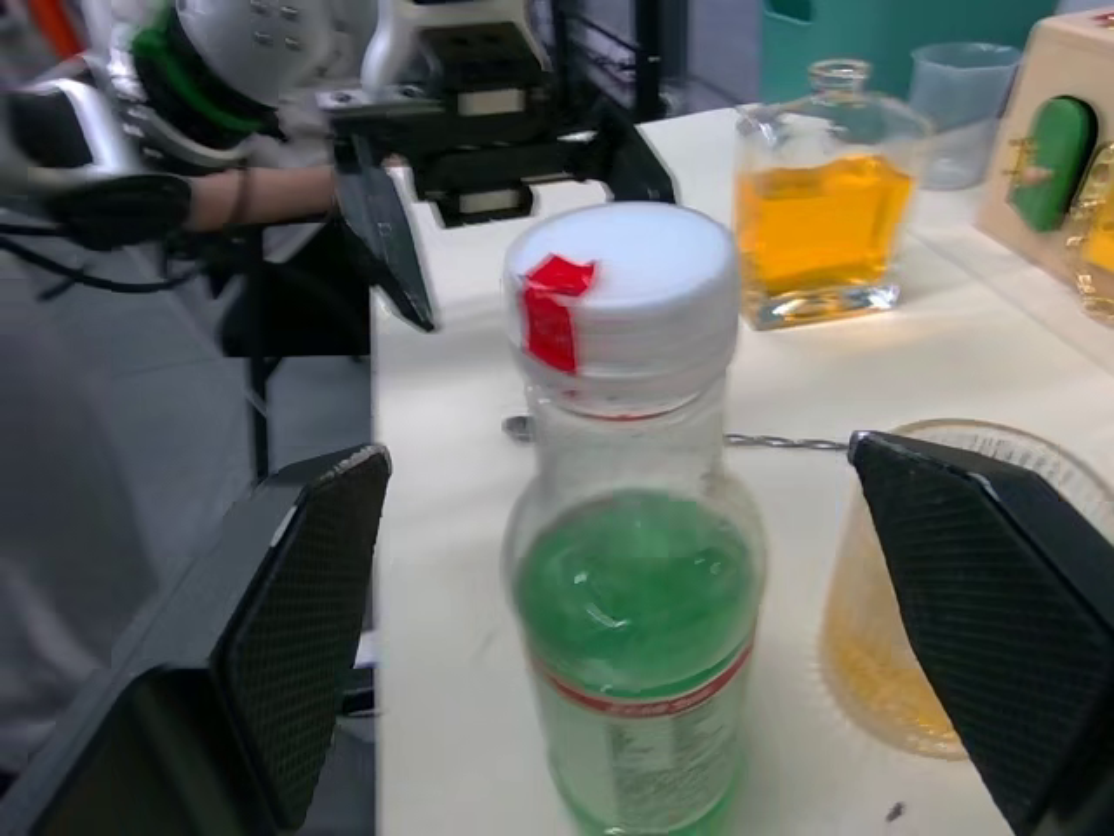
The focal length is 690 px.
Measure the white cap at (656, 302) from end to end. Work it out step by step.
True span ≈ 3.6 cm
Endpoints: (510, 317), (741, 294)
Span in pixels = √((741 − 510)² + (317 − 294)²) = 232 px
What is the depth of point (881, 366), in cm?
38.3
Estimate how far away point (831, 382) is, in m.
0.377
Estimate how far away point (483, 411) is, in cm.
37.9
